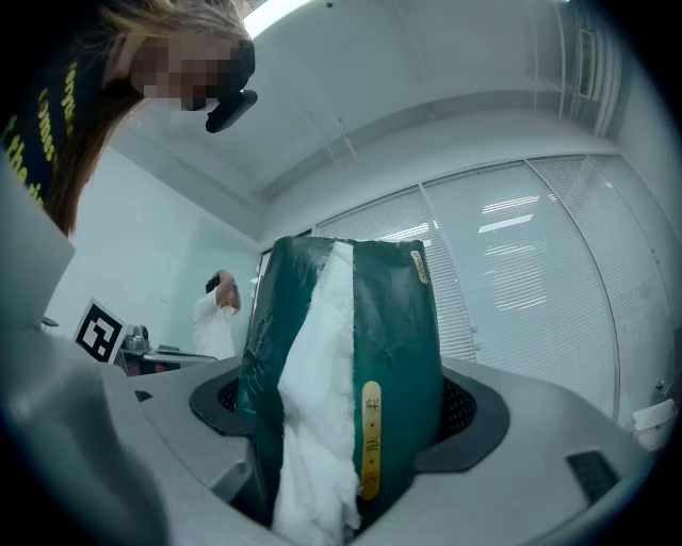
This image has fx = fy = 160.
Camera-to-spot at pixel (318, 205) range (m)?

1.8 m

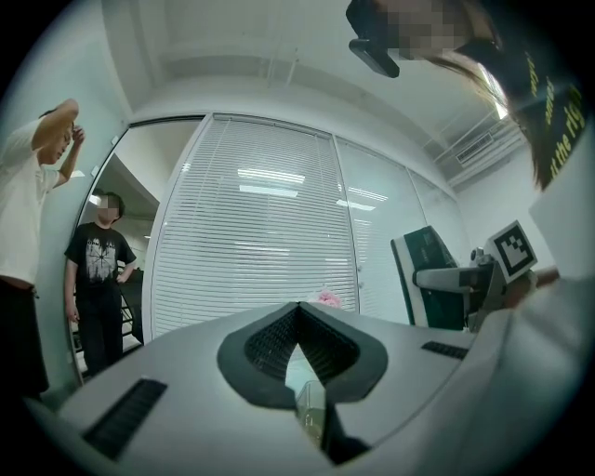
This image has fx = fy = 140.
Camera-to-spot at pixel (362, 121) range (m)?

1.5 m

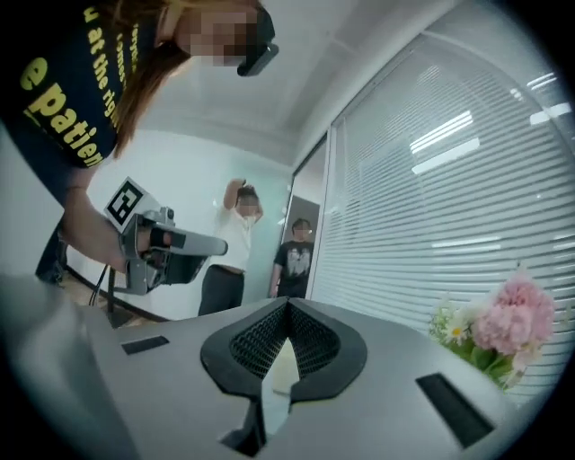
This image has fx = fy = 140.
Camera-to-spot at pixel (263, 253) range (m)?

1.6 m

